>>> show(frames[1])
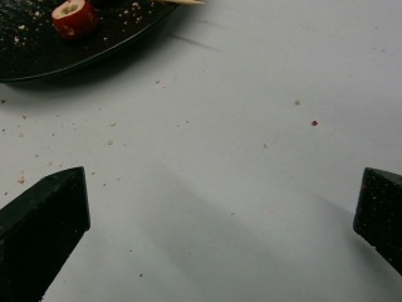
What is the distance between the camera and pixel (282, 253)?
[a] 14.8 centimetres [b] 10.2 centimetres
b
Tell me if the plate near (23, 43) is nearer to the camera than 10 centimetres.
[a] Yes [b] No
b
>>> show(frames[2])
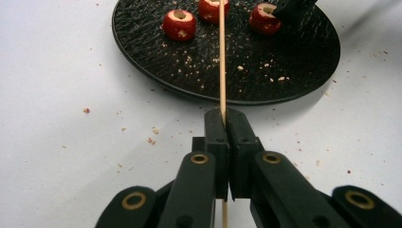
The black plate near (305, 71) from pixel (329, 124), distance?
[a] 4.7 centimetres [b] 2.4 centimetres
a
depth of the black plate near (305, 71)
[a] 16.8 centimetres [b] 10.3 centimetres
a
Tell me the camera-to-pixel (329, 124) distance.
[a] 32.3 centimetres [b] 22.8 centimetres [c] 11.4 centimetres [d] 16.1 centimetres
d
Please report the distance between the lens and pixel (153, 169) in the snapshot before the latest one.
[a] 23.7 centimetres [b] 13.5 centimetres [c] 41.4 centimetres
b
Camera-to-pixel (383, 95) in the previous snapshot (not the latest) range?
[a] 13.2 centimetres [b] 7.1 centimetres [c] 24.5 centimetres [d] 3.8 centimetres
a
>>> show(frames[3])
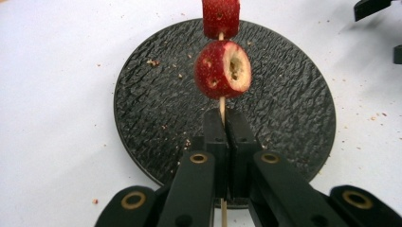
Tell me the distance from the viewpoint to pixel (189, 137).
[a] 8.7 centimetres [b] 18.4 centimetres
b
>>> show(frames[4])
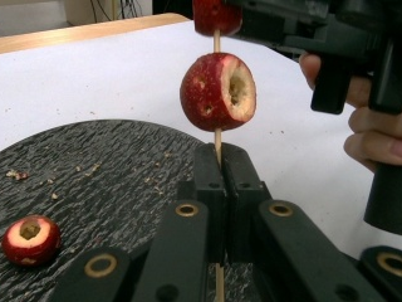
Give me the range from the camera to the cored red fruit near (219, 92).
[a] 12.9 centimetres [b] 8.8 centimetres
b
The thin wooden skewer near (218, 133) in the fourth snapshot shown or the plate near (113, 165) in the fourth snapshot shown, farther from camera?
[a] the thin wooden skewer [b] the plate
b
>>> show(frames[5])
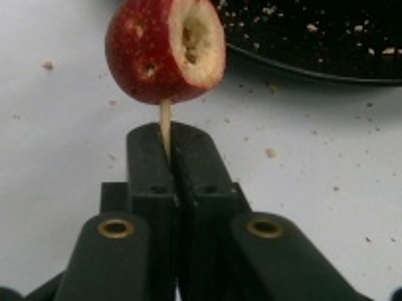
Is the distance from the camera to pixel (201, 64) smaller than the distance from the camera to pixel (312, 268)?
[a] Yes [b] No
b
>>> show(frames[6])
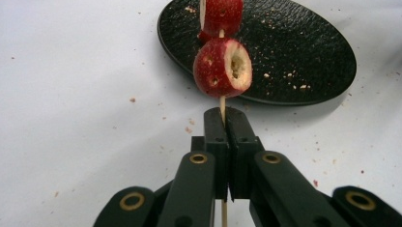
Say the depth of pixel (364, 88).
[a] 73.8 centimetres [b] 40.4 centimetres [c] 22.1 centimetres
c
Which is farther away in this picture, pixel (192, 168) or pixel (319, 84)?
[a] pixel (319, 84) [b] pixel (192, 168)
a
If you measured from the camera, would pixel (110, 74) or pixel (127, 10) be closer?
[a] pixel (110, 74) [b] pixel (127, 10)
a
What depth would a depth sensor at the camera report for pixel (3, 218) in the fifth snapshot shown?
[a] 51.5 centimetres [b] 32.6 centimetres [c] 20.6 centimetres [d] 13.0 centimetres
d
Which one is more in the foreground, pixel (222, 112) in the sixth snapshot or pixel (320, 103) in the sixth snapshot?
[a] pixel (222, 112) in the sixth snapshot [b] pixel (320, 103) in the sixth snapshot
a
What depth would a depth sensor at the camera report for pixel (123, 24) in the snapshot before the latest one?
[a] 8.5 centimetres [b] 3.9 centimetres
a
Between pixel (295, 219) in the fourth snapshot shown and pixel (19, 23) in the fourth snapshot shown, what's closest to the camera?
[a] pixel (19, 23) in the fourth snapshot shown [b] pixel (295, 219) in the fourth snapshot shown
b
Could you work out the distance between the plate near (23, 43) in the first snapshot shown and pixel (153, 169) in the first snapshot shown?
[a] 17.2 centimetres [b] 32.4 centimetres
a
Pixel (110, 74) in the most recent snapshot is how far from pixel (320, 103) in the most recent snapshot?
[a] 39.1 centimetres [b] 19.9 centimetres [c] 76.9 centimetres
b
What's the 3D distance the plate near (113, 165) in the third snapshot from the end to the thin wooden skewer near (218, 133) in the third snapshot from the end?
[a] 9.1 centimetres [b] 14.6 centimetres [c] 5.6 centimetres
b
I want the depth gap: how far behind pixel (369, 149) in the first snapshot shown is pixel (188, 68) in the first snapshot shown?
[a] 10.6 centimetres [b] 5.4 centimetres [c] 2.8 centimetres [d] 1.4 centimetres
b
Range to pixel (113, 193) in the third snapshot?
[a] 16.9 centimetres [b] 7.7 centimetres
a
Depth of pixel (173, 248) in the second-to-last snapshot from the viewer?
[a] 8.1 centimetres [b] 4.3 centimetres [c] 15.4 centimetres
a
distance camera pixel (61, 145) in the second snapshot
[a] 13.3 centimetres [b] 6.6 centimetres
a
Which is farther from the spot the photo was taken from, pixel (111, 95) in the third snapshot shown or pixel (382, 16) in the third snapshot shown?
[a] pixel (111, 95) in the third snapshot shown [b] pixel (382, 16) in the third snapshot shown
b
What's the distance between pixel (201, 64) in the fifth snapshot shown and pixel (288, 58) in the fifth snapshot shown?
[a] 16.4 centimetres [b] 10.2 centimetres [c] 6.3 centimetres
b
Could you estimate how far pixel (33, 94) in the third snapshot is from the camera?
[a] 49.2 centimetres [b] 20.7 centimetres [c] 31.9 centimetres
b
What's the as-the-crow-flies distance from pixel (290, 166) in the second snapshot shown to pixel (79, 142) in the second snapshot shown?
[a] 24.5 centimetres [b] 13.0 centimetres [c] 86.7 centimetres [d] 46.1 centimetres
b
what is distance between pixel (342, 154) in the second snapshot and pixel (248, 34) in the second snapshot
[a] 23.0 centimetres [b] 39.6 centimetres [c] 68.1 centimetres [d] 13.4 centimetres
d
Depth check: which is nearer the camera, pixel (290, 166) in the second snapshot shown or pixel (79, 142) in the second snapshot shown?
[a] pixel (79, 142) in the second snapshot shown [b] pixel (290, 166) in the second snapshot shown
b
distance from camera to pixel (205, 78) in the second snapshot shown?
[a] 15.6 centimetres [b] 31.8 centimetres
a
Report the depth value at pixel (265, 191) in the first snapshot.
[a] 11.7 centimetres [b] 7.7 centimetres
a
